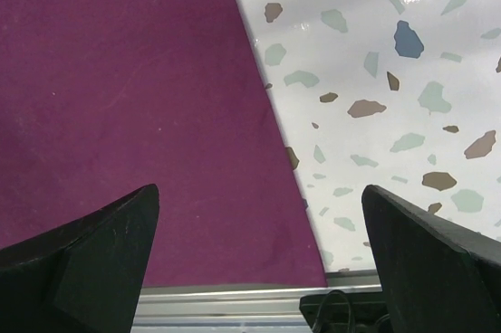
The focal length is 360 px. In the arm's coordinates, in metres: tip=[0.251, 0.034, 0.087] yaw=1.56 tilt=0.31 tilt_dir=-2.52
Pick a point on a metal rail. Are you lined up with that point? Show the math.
Metal rail: at (238, 299)
Going straight down, the gripper lands at: (286, 100)
Gap right in the image ≈ -0.042 m
Gap up in the image ≈ -0.240 m
Image right, in the arm's axes = (cos(yaw), sin(yaw)) = (cos(1.56), sin(1.56)) = (0.011, 1.000)
Image up, in the arm's axes = (-sin(yaw), cos(yaw)) = (-1.000, 0.011)
Move = gap right × image right + gap up × image up = -0.042 × (0.011, 1.000) + (-0.240) × (-1.000, 0.011) = (0.240, -0.045) m
New position = tip + move = (0.251, 0.034) + (0.240, -0.045) = (0.491, -0.011) m
Length of the move = √(0.240² + (-0.045)²) = 0.244 m
Lined up (within 0.02 m)? 0.244 ≥ 0.02, so no
